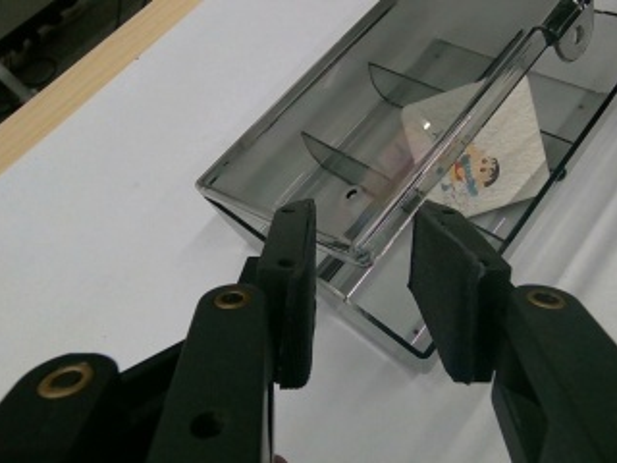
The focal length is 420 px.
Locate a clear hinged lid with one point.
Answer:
(465, 124)

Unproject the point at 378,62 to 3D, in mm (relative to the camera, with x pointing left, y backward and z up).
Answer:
(-42, -243, 99)

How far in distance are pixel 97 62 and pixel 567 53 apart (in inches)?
15.47

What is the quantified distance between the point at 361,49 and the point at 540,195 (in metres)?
0.127

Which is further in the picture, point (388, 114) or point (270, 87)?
point (270, 87)

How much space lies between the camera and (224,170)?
0.648 ft

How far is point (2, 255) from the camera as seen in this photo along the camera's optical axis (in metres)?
0.276

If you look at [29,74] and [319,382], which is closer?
[319,382]

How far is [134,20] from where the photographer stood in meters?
0.425

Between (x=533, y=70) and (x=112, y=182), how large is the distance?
0.271 meters

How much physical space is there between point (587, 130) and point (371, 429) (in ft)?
0.486

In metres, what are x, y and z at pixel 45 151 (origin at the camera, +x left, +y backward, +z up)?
(0.193, -0.319, 0.059)

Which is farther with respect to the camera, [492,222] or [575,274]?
[492,222]

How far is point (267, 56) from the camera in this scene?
1.003ft

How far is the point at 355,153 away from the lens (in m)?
0.239

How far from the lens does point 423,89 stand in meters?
0.220

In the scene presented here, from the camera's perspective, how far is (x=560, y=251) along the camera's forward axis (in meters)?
0.182

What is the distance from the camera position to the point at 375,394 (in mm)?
175

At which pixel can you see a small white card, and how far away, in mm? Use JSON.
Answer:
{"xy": [494, 153], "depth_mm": 186}
